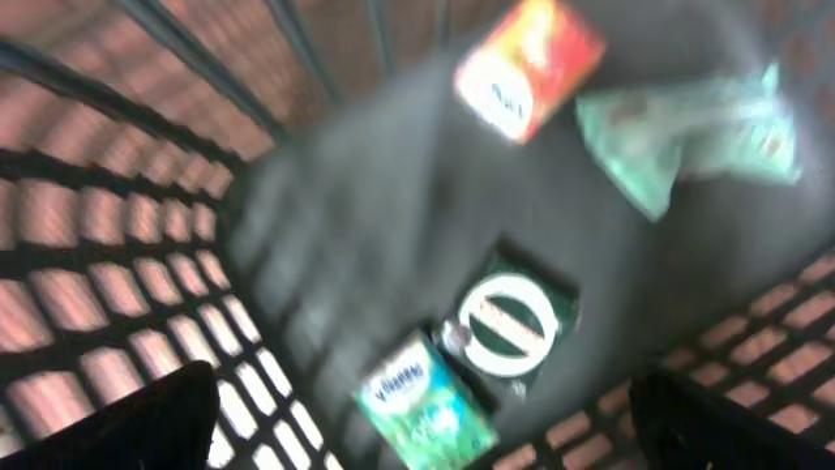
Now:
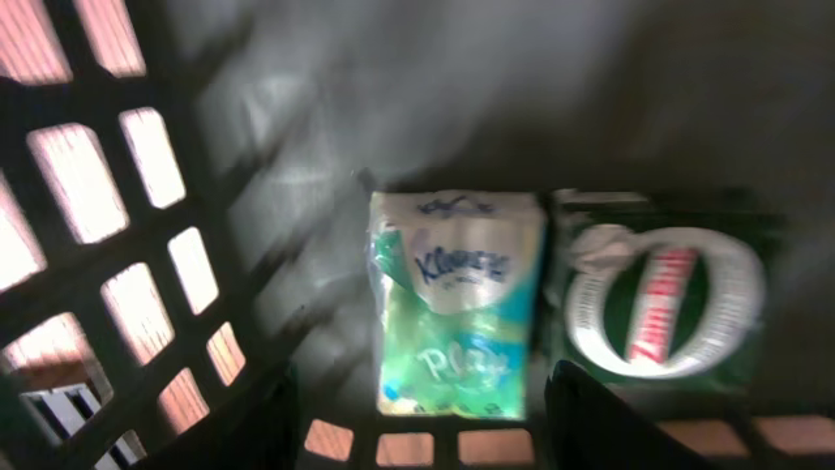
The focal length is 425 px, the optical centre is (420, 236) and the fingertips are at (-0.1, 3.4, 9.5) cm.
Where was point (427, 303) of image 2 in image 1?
[396, 408]
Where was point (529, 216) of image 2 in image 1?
[417, 340]
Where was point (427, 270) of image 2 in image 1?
[384, 397]
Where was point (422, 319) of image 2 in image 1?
[398, 417]
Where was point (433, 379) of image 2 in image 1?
[428, 445]
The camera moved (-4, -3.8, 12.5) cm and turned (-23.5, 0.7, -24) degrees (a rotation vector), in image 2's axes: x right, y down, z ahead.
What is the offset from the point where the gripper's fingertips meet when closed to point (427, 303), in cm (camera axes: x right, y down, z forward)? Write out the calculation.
Match in image 1: (396, 408)
Lens distortion: small
Without the rotation = (396, 408) rotated by (23.5, -0.7, 24) degrees = (364, 206)
Parallax in y = 206 - 303 = -97 px
Pixels from centre = 206 - 236 = -30 px
Depth = (focal length × move down - pixels from centre × move ahead) / parallax = (425 × (-3.8) - (-30) × 12.5) / (-97) = (-1615 - (-375)) / (-97) = -1240 / (-97) = 12.8 cm
Right of the camera = (x - centre x) × depth / focal length = (427 - 420) × 12.8 / 425 = 0.2 cm
Down from the camera = (y - centre y) × depth / focal length = (303 - 236) × 12.8 / 425 = 2.0 cm
Offset = (right, down, depth) - fingertips = (0.2, 2.0, 12.8) - (-0.1, 3.4, 9.5) = (0.3, -1.4, 3.3) cm
Between the fingers? no
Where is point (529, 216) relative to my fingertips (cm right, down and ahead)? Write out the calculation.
Match in image 1: (417, 340)
Lens distortion: small
Without the rotation = (417, 340) rotated by (23.5, -0.7, 24) degrees = (407, 157)
Parallax in x = 407 - 529 = -122 px
Pixels from centre = 407 - 420 = -13 px
Depth = (focal length × move right - pixels from centre × move ahead) / parallax = (425 × (-4) - (-13) × 12.5) / (-122) = (-1700 - (-162.5)) / (-122) = -1537.5 / (-122) = 12.6 cm
Right of the camera = (x - centre x) × depth / focal length = (529 - 420) × 12.6 / 425 = 3.2 cm
Down from the camera = (y - centre y) × depth / focal length = (216 - 236) × 12.6 / 425 = -0.6 cm
Offset = (right, down, depth) - fingertips = (3.2, -0.6, 12.6) - (-0.1, 3.4, 9.5) = (3.3, -4.0, 3.1) cm
Between the fingers? no
